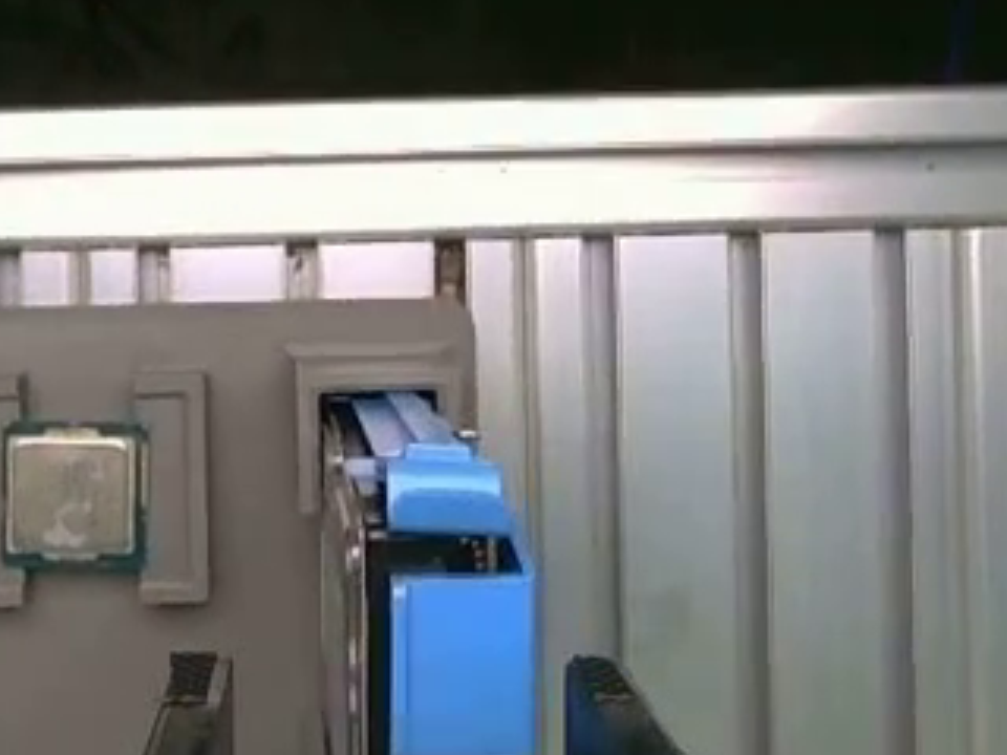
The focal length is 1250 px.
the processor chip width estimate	3.4 centimeters
